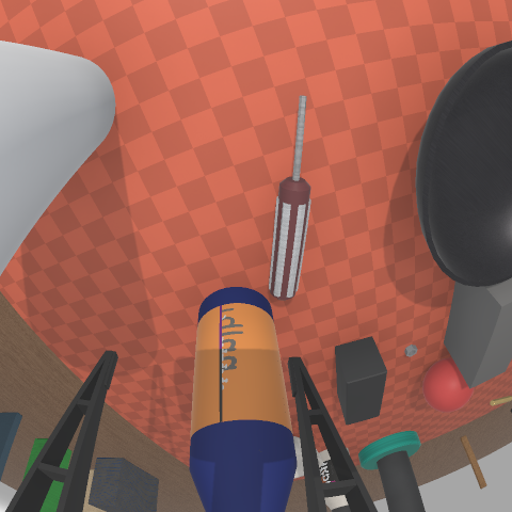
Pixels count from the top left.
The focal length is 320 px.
### left or right to line up w/ the bowl near (500, 162)? Tell me briefly.
Confirmed: right.

### closer to the fingers: the ball near (446, 386) or the box near (360, 380)
Tell me briefly.
Pretty sure it's the box.

### Tell me the sideways offset of the block near (489, 325) relative to the end effector. (Unit: centimetres) A rough figure will do. Tell me briefly.
My estimate is 18 centimeters to the right.

### Could you tell me how far to the left or right the screwdriver near (290, 223) is from the fingers, in centimetres? A rough figure will do. Tell me briefly.
Roughly 4 centimeters to the right for the screwdriver near (290, 223).

### Tell me which way, left or right, the TCP should go for the bottle near (240, 408). Tell me briefly.
Right, no doubt.

### right of the claw: the nut near (411, 350)?
Yes.

### How much reach is still needed along the approach axis to get level with the nut near (411, 350), in centimetres? A rough figure will do. Tell me briefly.
Approximately 7 centimeters.

